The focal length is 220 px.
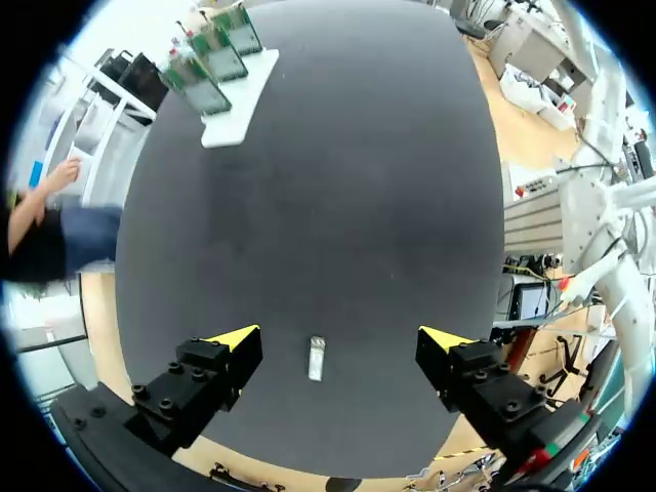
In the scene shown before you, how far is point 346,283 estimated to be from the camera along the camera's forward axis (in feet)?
0.781

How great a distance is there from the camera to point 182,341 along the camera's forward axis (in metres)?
0.243

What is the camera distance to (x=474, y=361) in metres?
0.061

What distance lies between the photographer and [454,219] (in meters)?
0.236

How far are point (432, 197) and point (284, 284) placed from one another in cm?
20.5

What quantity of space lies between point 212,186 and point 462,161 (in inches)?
13.75

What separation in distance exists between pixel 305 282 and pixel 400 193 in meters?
0.151

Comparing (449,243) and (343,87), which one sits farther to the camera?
(343,87)

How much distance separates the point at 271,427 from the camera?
22.5 centimetres

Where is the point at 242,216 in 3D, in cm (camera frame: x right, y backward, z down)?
(-12.1, -25.2, -4.3)

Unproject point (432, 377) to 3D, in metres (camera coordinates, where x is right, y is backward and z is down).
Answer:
(0.045, -0.083, 0.061)

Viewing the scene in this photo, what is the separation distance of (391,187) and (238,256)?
0.204 metres

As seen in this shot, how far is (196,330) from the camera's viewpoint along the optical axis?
243mm

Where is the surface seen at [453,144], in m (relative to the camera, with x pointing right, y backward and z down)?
(0.161, -0.243, -0.148)

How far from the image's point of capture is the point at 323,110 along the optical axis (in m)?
0.256

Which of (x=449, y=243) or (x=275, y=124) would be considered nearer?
(x=449, y=243)

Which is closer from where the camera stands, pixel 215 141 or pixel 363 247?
pixel 363 247

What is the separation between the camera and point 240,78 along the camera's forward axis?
268 mm

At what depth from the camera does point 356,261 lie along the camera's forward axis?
0.239 metres

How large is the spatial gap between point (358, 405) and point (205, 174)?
38.3 centimetres

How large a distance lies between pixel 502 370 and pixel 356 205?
0.217 metres
